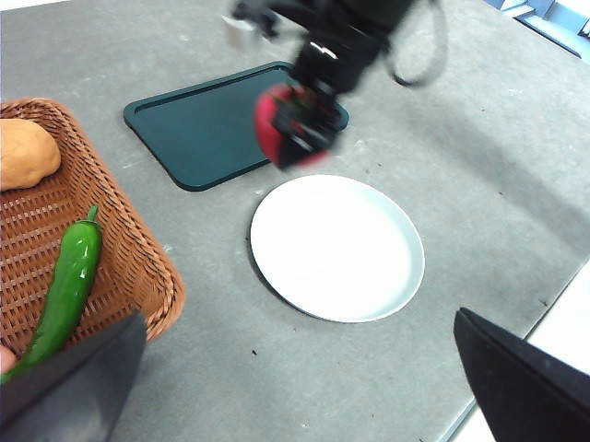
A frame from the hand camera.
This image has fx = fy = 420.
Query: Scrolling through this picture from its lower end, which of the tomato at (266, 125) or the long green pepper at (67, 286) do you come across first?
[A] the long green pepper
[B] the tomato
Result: A
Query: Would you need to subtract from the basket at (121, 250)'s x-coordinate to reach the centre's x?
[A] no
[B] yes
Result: A
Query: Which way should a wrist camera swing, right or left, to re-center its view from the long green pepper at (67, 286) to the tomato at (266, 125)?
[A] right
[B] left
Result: A
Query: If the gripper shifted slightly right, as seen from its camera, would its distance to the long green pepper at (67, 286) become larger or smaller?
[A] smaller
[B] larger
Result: B
